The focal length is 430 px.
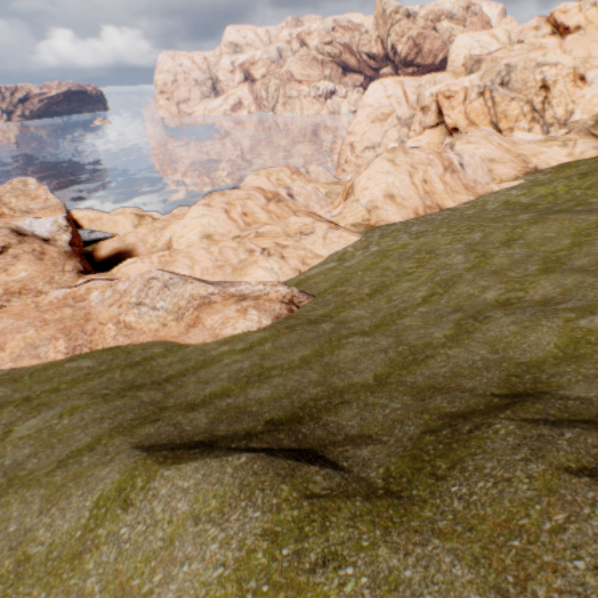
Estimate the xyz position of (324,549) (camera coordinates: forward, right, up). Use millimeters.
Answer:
(4869, 304, -2619)

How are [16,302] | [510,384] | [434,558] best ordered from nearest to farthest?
[434,558], [510,384], [16,302]

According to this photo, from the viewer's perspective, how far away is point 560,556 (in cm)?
392

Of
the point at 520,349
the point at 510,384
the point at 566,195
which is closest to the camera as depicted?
the point at 510,384

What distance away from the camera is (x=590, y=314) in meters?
10.3

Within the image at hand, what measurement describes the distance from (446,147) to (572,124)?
2140cm

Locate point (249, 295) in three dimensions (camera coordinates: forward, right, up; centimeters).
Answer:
(2027, -219, 29)

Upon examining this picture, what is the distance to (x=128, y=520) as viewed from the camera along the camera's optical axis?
20.9ft

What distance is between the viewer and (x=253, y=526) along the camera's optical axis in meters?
5.34

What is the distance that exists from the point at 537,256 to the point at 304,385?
11.8m

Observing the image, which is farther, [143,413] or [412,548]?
[143,413]

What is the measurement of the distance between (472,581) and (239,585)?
2280mm

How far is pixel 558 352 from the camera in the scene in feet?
30.6

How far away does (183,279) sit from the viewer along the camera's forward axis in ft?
68.3

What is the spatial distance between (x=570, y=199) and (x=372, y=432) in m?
26.9

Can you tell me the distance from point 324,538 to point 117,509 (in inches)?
128

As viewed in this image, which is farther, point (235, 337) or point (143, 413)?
point (235, 337)

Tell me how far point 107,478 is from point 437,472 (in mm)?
5158

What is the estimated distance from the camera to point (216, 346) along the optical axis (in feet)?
54.5

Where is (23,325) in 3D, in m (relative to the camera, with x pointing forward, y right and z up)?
(21.08, -12.38, -1.03)

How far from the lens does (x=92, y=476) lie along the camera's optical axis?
787 cm

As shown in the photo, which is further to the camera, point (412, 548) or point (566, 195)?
point (566, 195)

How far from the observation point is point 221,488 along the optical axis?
19.5ft
